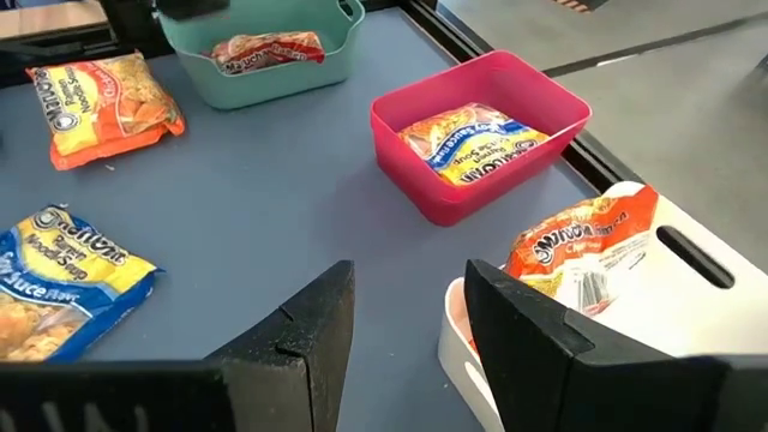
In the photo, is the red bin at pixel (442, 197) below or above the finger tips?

The red bin at pixel (442, 197) appears above the finger tips in the photo.

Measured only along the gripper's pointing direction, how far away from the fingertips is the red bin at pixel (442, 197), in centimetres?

Still 21 centimetres.

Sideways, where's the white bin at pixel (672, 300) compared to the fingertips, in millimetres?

209 millimetres to the right, approximately.

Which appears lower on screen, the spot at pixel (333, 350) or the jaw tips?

The spot at pixel (333, 350) is lower in the image.

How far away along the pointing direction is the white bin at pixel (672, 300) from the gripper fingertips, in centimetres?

Still 16 centimetres.

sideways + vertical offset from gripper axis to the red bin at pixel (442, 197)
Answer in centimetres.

Move 4 centimetres to the right and 5 centimetres down.

